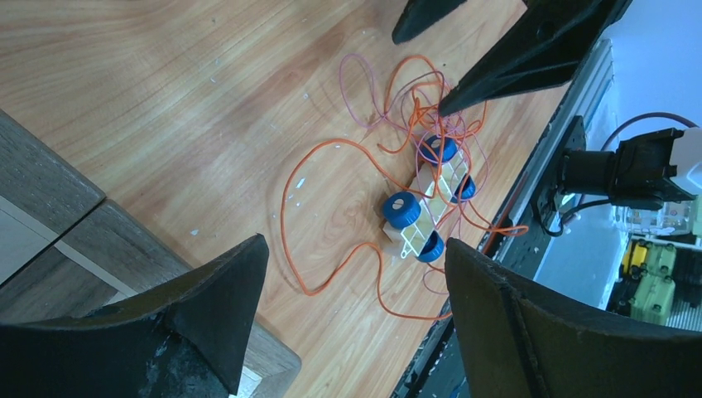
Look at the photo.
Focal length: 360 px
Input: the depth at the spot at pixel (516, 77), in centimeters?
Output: 21.2 cm
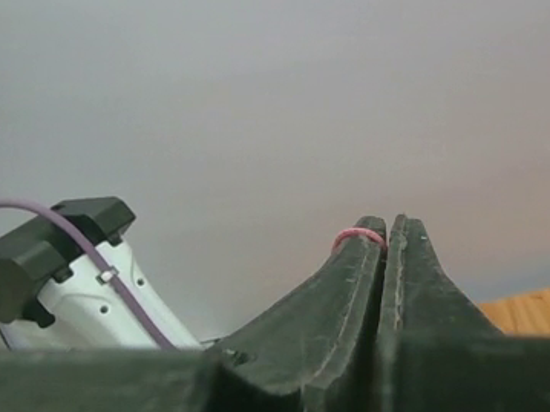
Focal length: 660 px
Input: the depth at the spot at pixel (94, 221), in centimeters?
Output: 54.6 cm
